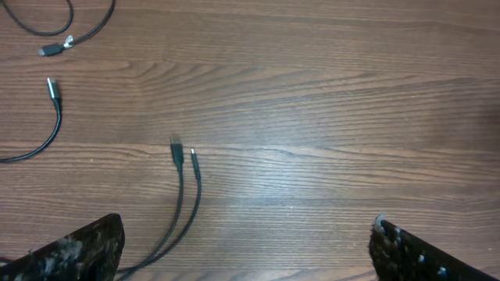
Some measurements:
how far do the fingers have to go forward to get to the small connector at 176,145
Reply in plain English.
Estimated 236 millimetres.

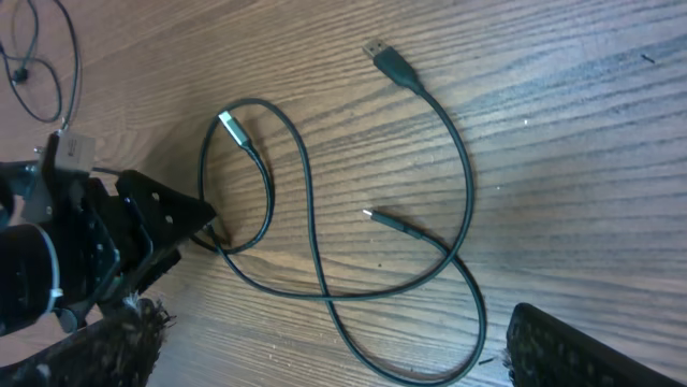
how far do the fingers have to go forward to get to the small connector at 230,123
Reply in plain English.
Estimated 217 millimetres.

